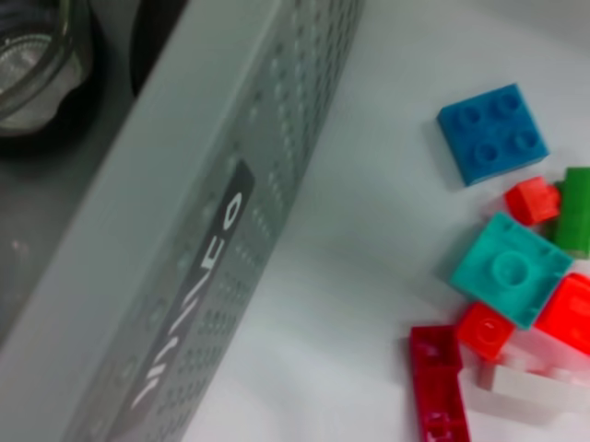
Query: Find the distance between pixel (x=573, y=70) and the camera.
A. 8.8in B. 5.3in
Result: A
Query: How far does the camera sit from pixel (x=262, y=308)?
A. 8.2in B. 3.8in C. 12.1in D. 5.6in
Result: A
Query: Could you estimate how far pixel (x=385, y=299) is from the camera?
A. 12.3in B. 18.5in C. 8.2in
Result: C
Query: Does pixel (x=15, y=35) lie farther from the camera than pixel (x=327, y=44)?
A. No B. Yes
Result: B
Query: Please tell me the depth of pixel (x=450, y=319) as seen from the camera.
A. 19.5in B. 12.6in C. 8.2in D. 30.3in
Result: C
